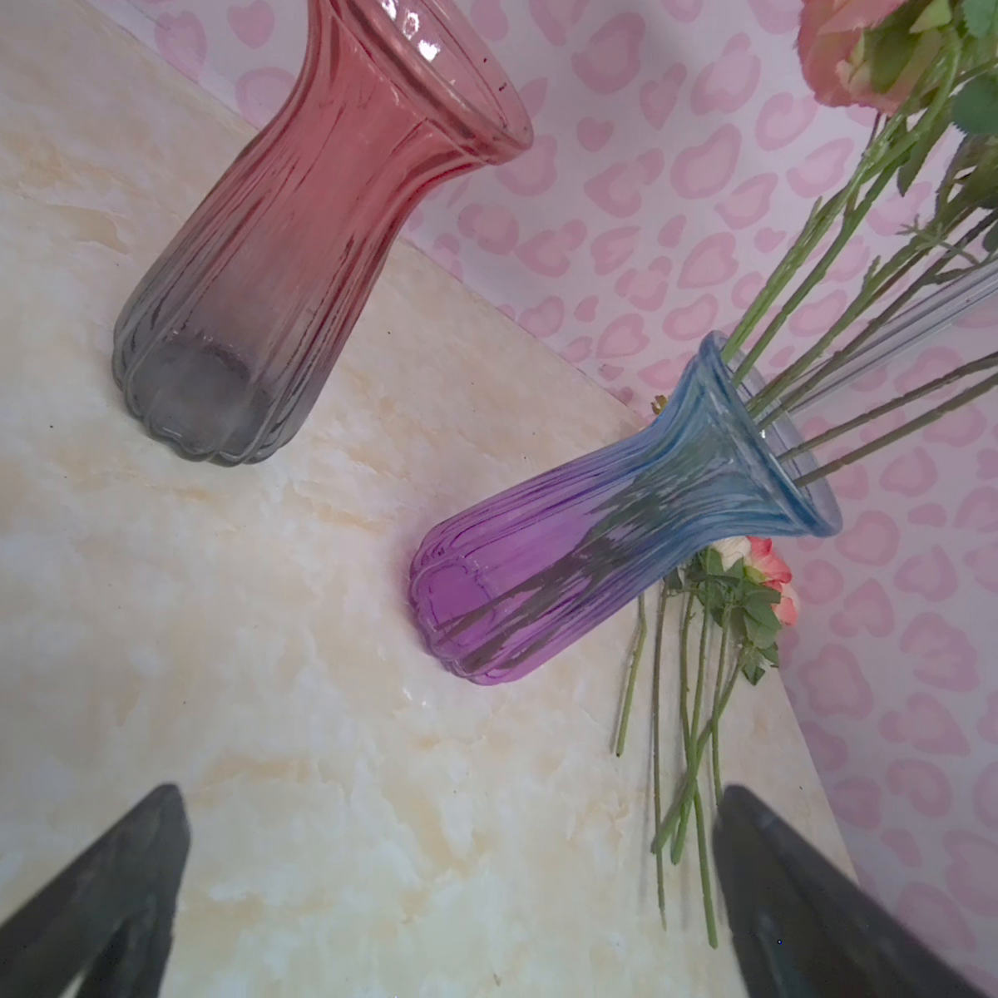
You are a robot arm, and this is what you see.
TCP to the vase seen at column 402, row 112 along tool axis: 15 centimetres.
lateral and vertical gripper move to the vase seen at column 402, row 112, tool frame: It's 1 centimetre left and 11 centimetres up in the gripper's frame.
